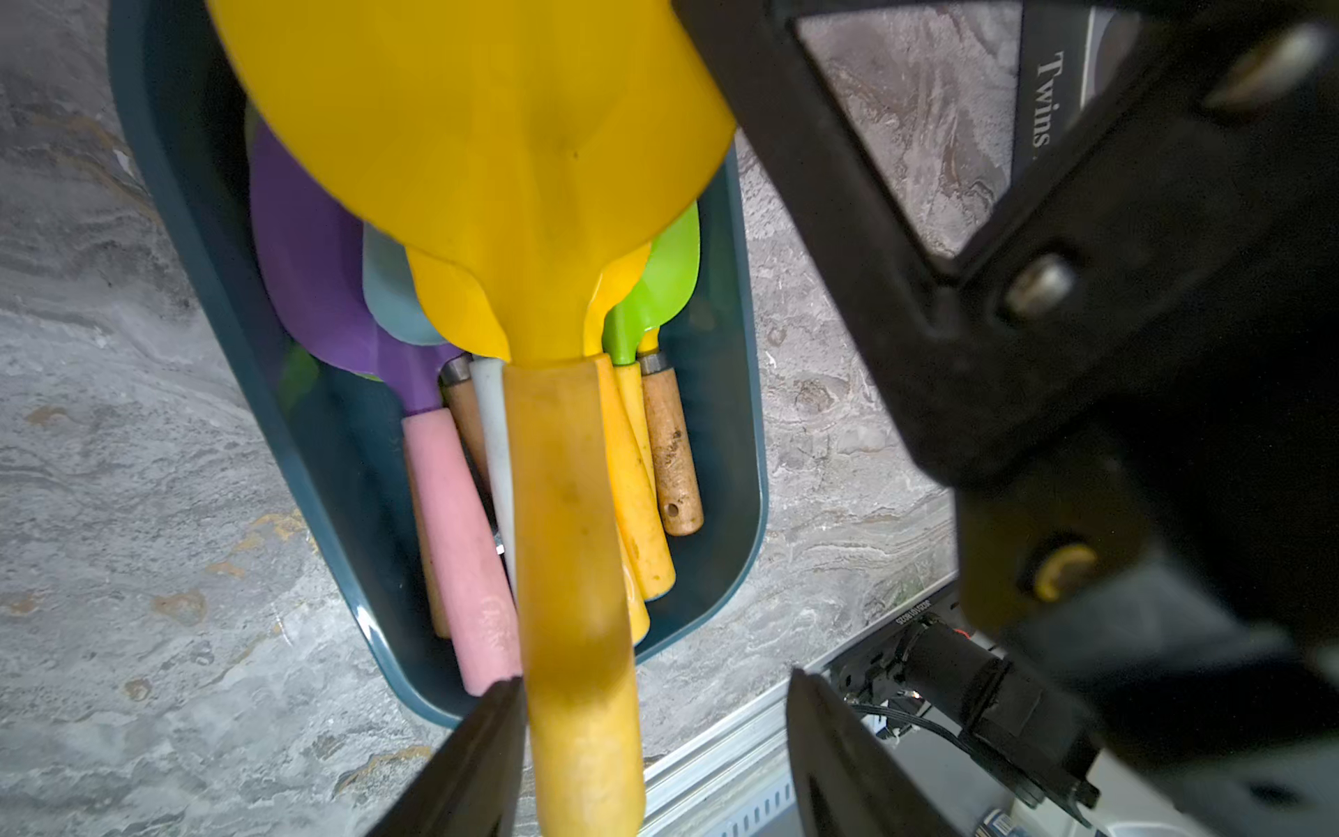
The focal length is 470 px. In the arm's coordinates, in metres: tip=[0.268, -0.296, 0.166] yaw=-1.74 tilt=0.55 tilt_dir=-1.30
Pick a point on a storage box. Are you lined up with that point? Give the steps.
Storage box: at (734, 471)
Spot straight below the gripper: (503, 469)
Gap right in the picture ≈ 0.097 m
Gap up in the picture ≈ -0.002 m
Picture right, in the arm's axes = (cos(yaw), sin(yaw)) = (cos(-1.74), sin(-1.74)) = (-0.168, -0.986)
Picture up, in the arm's axes = (-sin(yaw), cos(yaw)) = (0.986, -0.168)
Move = gap right * picture right + gap up * picture up = 0.097 * (-0.168, -0.986) + (-0.002) * (0.986, -0.168) = (-0.018, -0.095) m
New position = tip + move = (0.268, -0.296) + (-0.018, -0.095) = (0.250, -0.391) m
Distance to move = sqrt((-0.018)^2 + (-0.095)^2) = 0.097 m
Lined up (within 0.02 m)? 0.097 >= 0.02, so no
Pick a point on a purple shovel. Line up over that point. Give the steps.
Purple shovel: at (310, 275)
Spot straight below the gripper: (503, 469)
Gap right in the picture ≈ -0.058 m
Gap up in the picture ≈ 0.080 m
Picture right, in the arm's axes = (cos(yaw), sin(yaw)) = (cos(-1.74), sin(-1.74)) = (-0.168, -0.986)
Picture up, in the arm's axes = (-sin(yaw), cos(yaw)) = (0.986, -0.168)
Move = gap right * picture right + gap up * picture up = -0.058 * (-0.168, -0.986) + 0.080 * (0.986, -0.168) = (0.089, 0.044) m
New position = tip + move = (0.268, -0.296) + (0.089, 0.044) = (0.357, -0.252) m
Distance to move = sqrt(0.089^2 + 0.044^2) = 0.099 m
Lined up already (within 0.02 m)? 0.099 >= 0.02, so no
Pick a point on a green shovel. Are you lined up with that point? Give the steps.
Green shovel: at (663, 275)
Spot straight below the gripper: (503, 469)
Gap right in the picture ≈ 0.061 m
Gap up in the picture ≈ 0.081 m
Picture right, in the arm's axes = (cos(yaw), sin(yaw)) = (cos(-1.74), sin(-1.74)) = (-0.168, -0.986)
Picture up, in the arm's axes = (-sin(yaw), cos(yaw)) = (0.986, -0.168)
Move = gap right * picture right + gap up * picture up = 0.061 * (-0.168, -0.986) + 0.081 * (0.986, -0.168) = (0.070, -0.074) m
New position = tip + move = (0.268, -0.296) + (0.070, -0.074) = (0.338, -0.370) m
Distance to move = sqrt(0.070^2 + (-0.074)^2) = 0.102 m
Lined up (within 0.02 m)? 0.102 >= 0.02, so no
